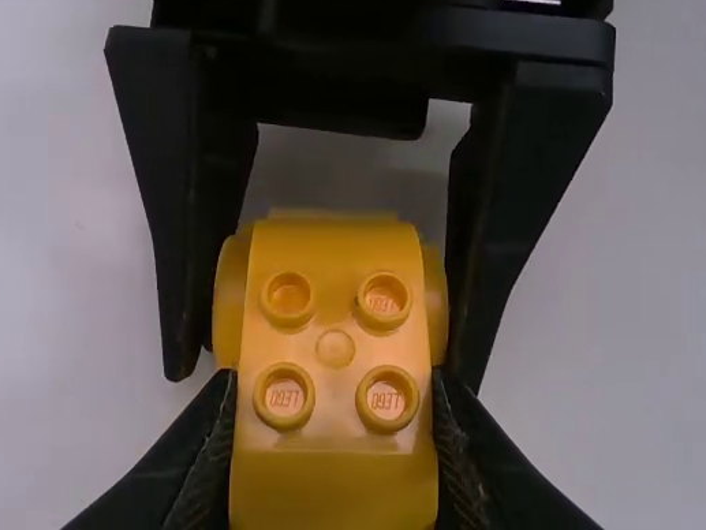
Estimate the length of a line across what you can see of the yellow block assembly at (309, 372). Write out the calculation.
Physical size ≈ 3.1 cm
Edge pixels: (238, 372), (430, 372)
Size in the image = 430 - 238 = 192 px
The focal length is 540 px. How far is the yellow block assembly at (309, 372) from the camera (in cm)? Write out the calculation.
Distance from the camera = focal length · physical size / size in the image = 540 · 3.1 / 192 = 8.7 cm
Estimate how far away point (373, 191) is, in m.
0.17
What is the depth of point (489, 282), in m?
0.11
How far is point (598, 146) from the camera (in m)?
0.18
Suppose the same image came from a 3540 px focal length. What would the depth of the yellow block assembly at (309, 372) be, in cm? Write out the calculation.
Distance from the camera = focal length · physical size / size in the image = 3540 · 3.1 / 192 = 57.2 cm
